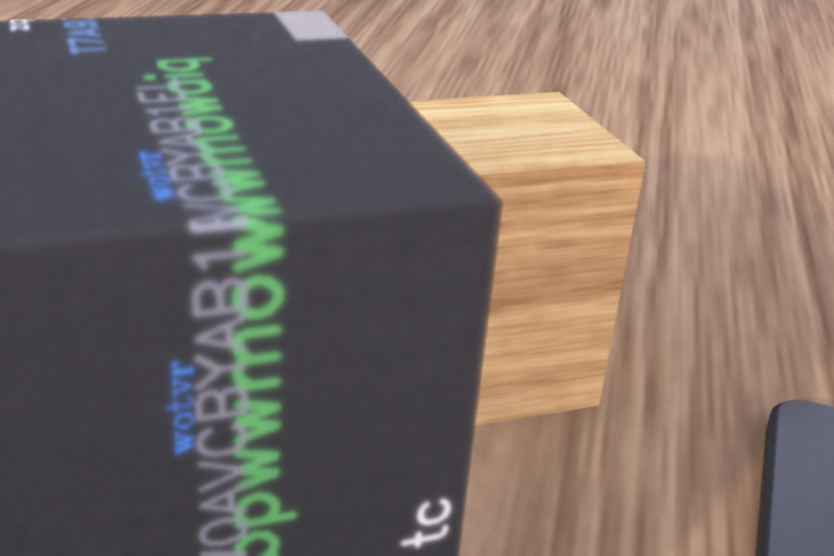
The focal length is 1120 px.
What's the camera's distance to the point at (491, 460)? Answer in a sentence.
Along the camera's viewing axis, the point at (491, 460) is 29.7 cm out.
Which sits in front relative to the camera, the point at (35, 539) or the point at (606, 354)? Answer in a sentence.
Looking at the point at (35, 539) and the point at (606, 354), what sits nearer the lens is the point at (35, 539).
The point at (43, 50) — depth? Answer in a sentence.
The distance from the camera to the point at (43, 50) comes out to 16.7 cm.
Give the depth of the point at (513, 114) relative to the camera. Answer in a sentence.
In this image, the depth of the point at (513, 114) is roughly 30.6 cm.
Please estimate how far the point at (491, 460) lies from the point at (513, 114). Answer in a sentence.
The distance of the point at (491, 460) from the point at (513, 114) is about 9.4 cm.
Depth estimate for the point at (420, 135), please. Answer in a sentence.
The camera is separated from the point at (420, 135) by 15.0 cm.
